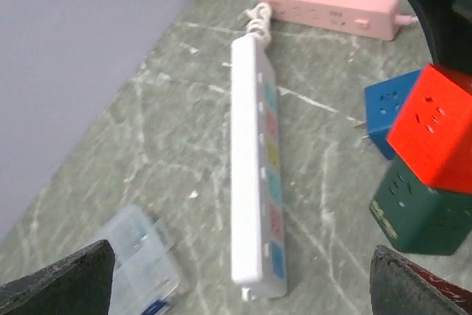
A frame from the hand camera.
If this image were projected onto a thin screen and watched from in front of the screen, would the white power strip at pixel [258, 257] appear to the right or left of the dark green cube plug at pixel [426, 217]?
Left
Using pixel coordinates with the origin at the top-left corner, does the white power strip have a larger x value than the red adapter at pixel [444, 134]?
No
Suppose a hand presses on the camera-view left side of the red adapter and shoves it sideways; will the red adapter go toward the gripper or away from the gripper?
Away from the gripper
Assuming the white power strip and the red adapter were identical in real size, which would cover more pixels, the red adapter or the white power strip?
The red adapter
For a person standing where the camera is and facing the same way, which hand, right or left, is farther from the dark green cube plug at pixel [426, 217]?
Left
